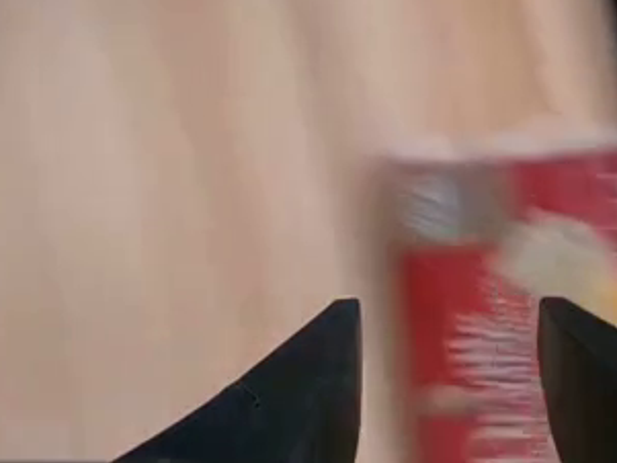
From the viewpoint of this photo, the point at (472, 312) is 217 mm away.
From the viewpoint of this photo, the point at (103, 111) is 203 mm away.
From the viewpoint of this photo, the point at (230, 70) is 212 mm away.
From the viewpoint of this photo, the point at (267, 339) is 212 mm away.
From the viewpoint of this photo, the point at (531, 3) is 241 mm away.
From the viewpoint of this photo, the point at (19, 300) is 196 mm away.
